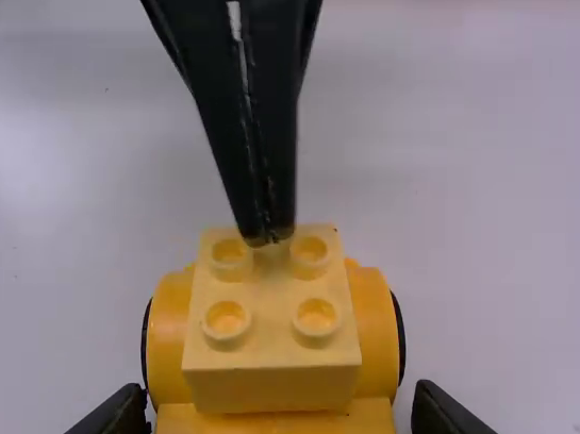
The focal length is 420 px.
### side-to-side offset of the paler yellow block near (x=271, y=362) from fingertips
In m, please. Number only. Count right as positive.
-0.002

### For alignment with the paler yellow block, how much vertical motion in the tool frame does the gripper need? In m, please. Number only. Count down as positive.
-0.021

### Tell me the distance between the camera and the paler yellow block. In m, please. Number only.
0.077

